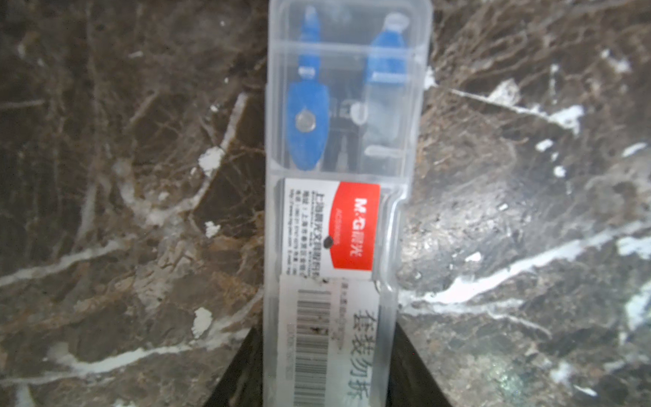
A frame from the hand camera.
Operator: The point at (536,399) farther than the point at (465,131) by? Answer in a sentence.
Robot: The point at (536,399) sits deeper in the scene than the point at (465,131), by 2.1 centimetres.
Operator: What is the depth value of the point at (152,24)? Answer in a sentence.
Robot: The point at (152,24) has a depth from the camera of 7.6 centimetres.
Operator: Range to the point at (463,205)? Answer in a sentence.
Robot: The picture puts the point at (463,205) at a depth of 8.8 centimetres.
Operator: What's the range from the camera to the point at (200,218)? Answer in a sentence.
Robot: From the viewpoint of this photo, the point at (200,218) is 8.9 centimetres away.
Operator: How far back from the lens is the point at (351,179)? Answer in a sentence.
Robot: The z-distance from the camera to the point at (351,179) is 7.0 centimetres.
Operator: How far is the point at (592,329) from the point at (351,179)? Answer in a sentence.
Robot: The estimated distance from the point at (351,179) to the point at (592,329) is 11.0 centimetres.
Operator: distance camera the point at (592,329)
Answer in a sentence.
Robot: The picture puts the point at (592,329) at a depth of 9.7 centimetres.
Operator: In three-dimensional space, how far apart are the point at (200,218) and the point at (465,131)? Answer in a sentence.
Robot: The straight-line distance between the point at (200,218) and the point at (465,131) is 9.5 centimetres.
